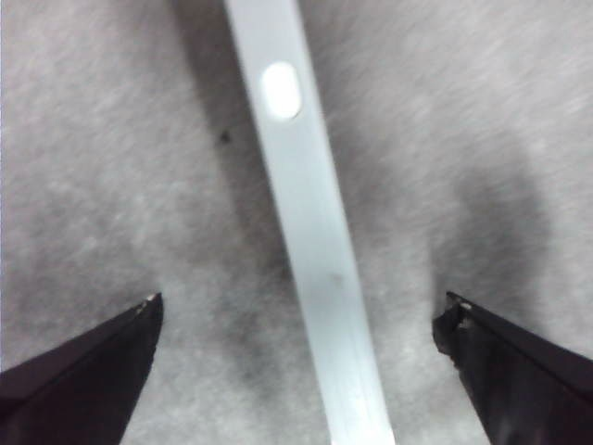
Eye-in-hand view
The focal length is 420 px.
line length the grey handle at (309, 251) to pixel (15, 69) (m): 0.113
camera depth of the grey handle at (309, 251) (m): 0.123
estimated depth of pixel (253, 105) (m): 0.122
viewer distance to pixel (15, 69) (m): 0.137
